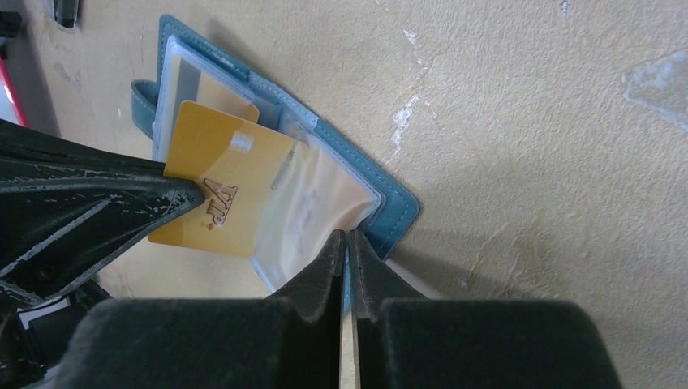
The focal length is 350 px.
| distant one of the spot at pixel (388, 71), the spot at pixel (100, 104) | The spot at pixel (100, 104) |
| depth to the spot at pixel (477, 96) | 110mm |
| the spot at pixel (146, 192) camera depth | 147mm |
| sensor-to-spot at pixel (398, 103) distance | 127mm |
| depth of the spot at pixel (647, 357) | 98mm |
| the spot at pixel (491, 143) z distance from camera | 111mm |
